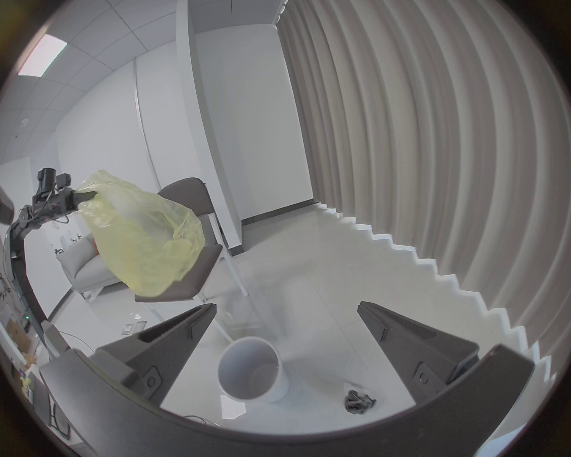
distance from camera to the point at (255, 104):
64.8 in
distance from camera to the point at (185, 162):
68.0 in
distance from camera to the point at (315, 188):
87.3 in
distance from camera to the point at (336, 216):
72.9 in
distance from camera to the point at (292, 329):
28.1 in
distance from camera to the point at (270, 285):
41.1 in
